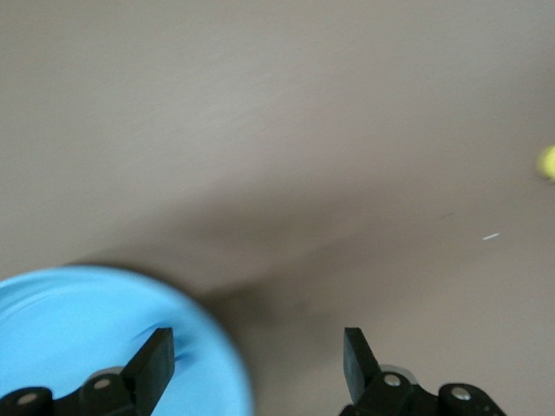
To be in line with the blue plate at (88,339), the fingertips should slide one hundred eleven millimetres to the left.
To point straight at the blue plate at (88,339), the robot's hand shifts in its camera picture down.
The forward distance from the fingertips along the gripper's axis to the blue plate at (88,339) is forty-three millimetres.
